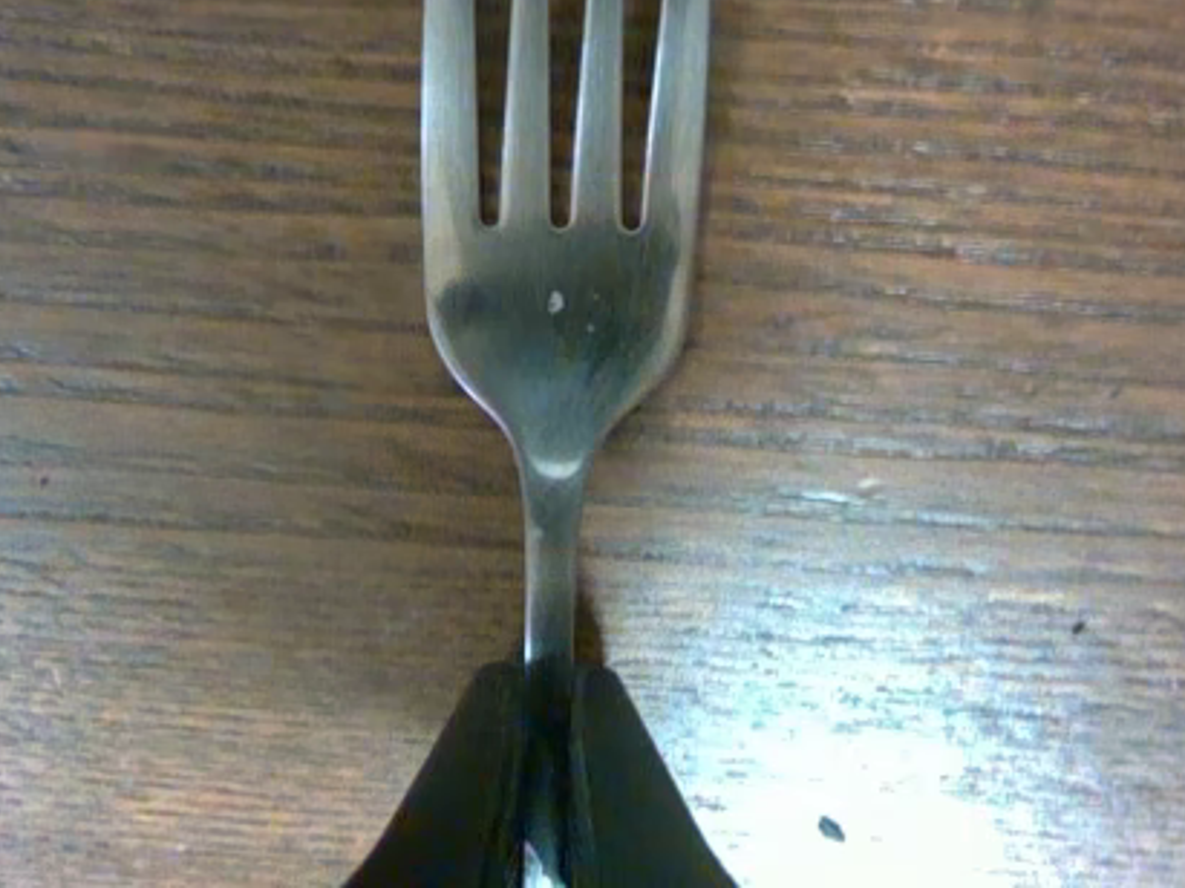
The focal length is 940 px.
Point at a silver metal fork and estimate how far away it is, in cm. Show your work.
Location: (557, 298)
Edge pixels: (445, 361), (673, 361)
Size in pixels = 673 − 445 = 228 px
True size ≈ 2.1 cm
Depth = focal length × true size / size in pixels = 940 × 2.1 / 228 = 8.7 cm
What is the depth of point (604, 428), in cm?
8.9
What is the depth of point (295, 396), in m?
0.090
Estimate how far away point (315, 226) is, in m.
0.087
